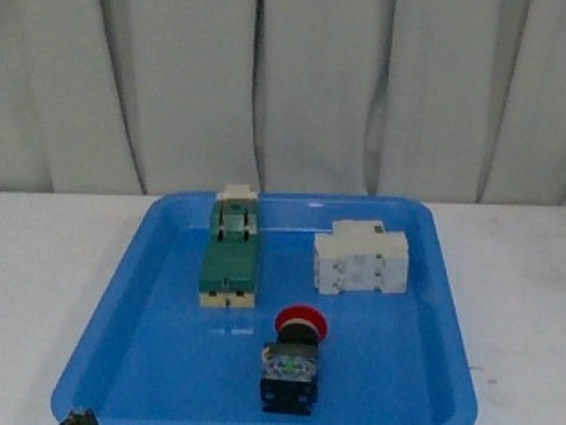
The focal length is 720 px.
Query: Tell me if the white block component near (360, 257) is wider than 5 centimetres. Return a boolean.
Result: true
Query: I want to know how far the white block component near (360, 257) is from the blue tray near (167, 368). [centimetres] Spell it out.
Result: eighteen centimetres
